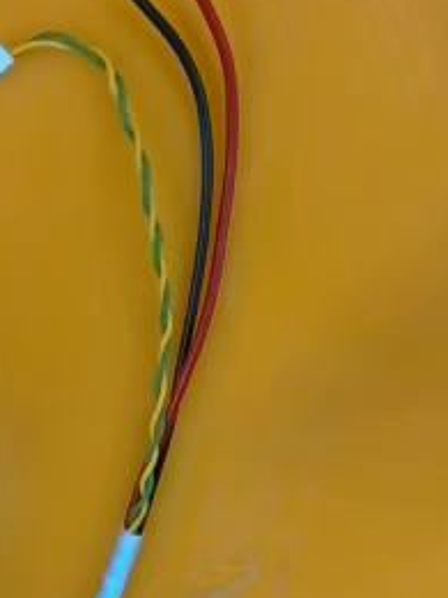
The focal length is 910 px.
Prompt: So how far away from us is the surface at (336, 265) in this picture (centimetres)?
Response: about 16.3 cm

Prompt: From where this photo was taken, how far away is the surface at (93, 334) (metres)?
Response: about 0.162 m

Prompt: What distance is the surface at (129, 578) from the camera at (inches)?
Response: about 7.0 in

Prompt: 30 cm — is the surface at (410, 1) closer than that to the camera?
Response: yep

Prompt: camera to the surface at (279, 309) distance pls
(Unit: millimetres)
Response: about 165 mm

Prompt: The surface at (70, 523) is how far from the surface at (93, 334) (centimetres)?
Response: about 4.0 cm

